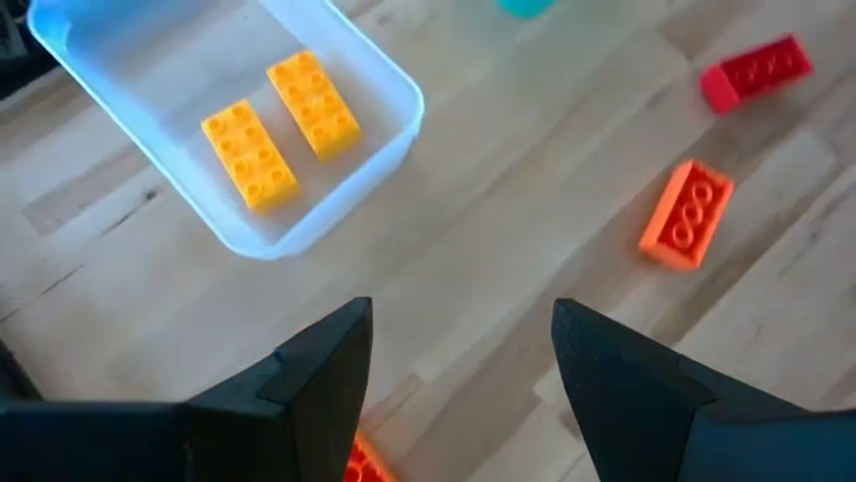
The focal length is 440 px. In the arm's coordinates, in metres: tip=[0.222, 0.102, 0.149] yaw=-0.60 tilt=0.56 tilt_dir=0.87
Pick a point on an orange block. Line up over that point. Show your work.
Orange block: at (693, 201)
Spot straight below the gripper: (431, 331)
Gap right in the picture ≈ 0.170 m
Gap up in the picture ≈ 0.082 m
Picture right, in the arm's axes = (cos(yaw), sin(yaw)) = (cos(-0.60), sin(-0.60)) = (0.825, -0.565)
Picture up, in the arm's axes = (-sin(yaw), cos(yaw)) = (0.565, 0.825)
Move = gap right · picture right + gap up · picture up = 0.170 · (0.825, -0.565) + 0.082 · (0.565, 0.825) = (0.187, -0.028) m
Goal = tip + move = (0.222, 0.102) + (0.187, -0.028) = (0.409, 0.074) m
Distance to move = √(0.187² + (-0.028)²) = 0.189 m
Lined up before the move (within 0.02 m)? 0.189 ≥ 0.02, so no
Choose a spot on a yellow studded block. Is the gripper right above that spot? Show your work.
Yellow studded block: at (301, 81)
Spot straight below the gripper: (431, 331)
Gap right in the picture ≈ -0.084 m
Gap up in the picture ≈ 0.155 m
Picture right, in the arm's axes = (cos(yaw), sin(yaw)) = (cos(-0.60), sin(-0.60)) = (0.825, -0.565)
Picture up, in the arm's axes = (-sin(yaw), cos(yaw)) = (0.565, 0.825)
Move = gap right · picture right + gap up · picture up = -0.084 · (0.825, -0.565) + 0.155 · (0.565, 0.825) = (0.018, 0.175) m
Goal = tip + move = (0.222, 0.102) + (0.018, 0.175) = (0.240, 0.277) m
Distance to move = √(0.018² + 0.175²) = 0.176 m
Lined up (within 0.02 m)? 0.176 ≥ 0.02, so no
